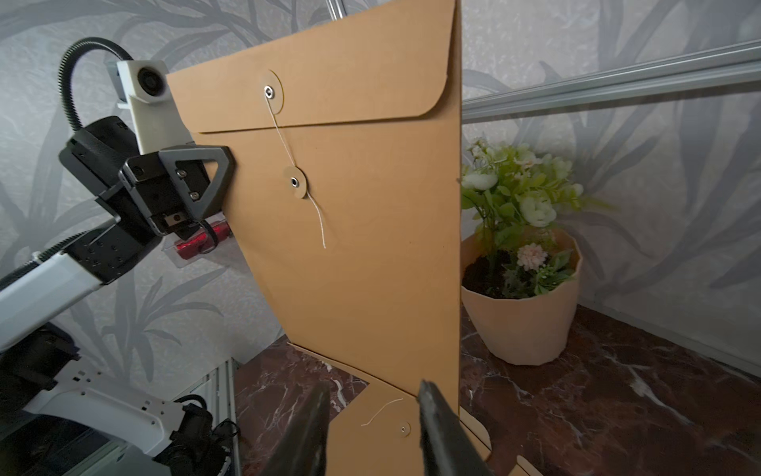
- How far must the end effector move forward until its tips are level with the potted plant located at (524,252)? Report lengths in centimeters.
- Approx. 31.7 centimetres
- How far to the left or right of where the gripper is pointing is the potted plant located at (524,252)? Report lengths in centimeters.
- Right by 24.3 centimetres
